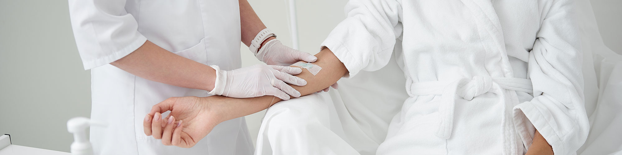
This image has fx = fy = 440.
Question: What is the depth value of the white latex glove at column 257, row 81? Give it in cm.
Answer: 88.0 centimetres

